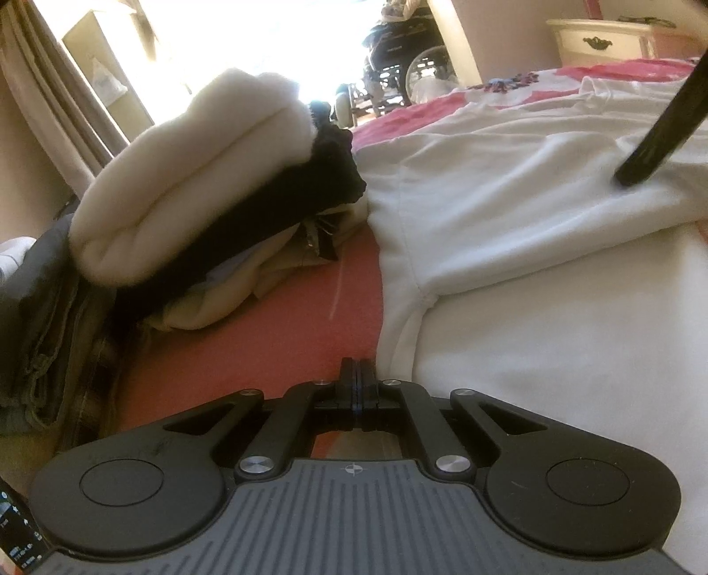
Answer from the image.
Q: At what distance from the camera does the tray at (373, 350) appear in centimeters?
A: This photo doesn't show any tray.
Q: Locate a white garment and estimate the distance from the camera (centimeters).
A: (508, 186), 18.5cm
Q: Depth to the red bedcover at (283, 319), please. [centimeters]
A: ~20.5cm
Q: Find the distance between pixel (393, 39) and the camera. [centimeters]
A: ~132.5cm
Q: Is the wheelchair more than 200cm from where the picture was taken? True or false?
A: false
